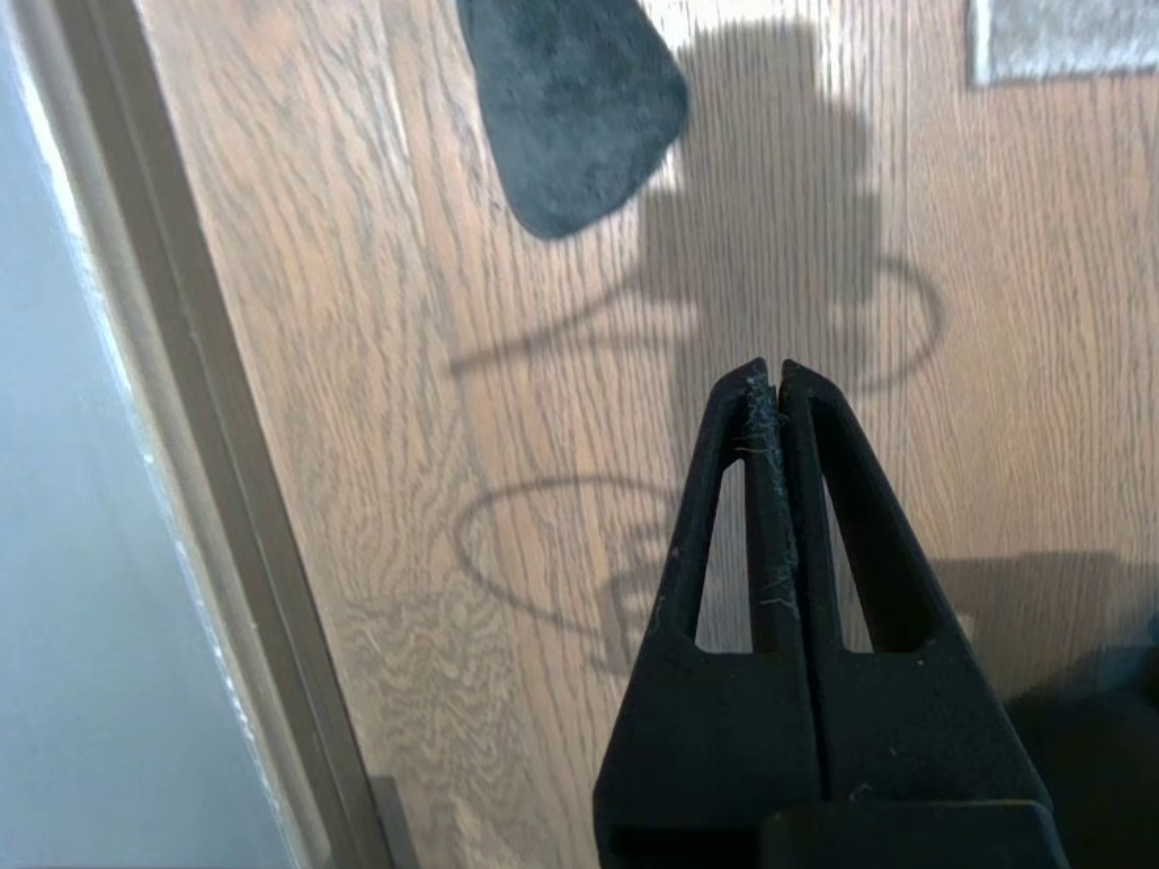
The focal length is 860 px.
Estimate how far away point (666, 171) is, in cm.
43.8
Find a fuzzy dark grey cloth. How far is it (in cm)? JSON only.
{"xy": [574, 67], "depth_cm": 36.7}
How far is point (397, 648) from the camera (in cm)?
54.8
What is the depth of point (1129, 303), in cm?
46.4
